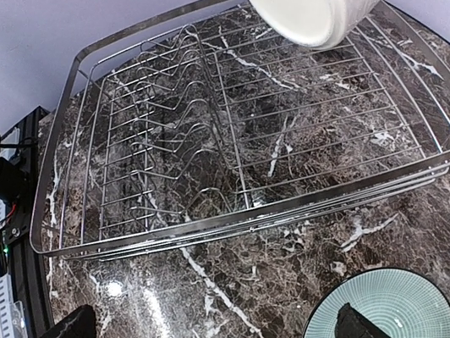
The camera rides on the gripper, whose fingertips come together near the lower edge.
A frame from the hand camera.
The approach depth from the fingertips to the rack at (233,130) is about 0.288 metres.
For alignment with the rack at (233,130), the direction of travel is right.
